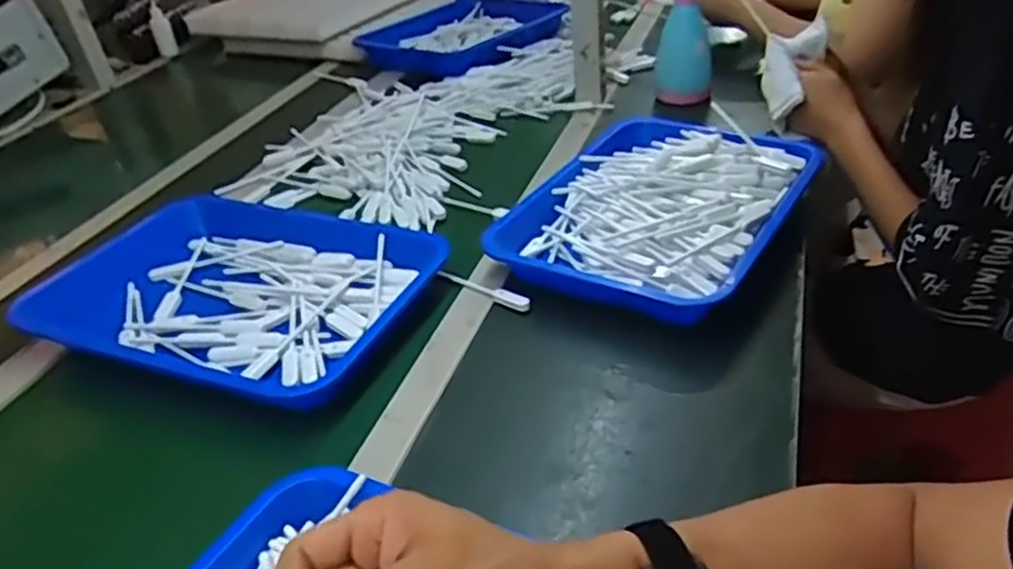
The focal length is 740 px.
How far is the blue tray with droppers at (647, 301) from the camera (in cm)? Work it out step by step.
Edges: (483, 248), (823, 155)
Physical size ≈ 38.7 cm
Apparent size = √((823 − 483)² + (248 − 155)²) = 352 px
Depth = focal length × physical size / apparent size = 740 × 38.7 / 352 = 81.4 cm
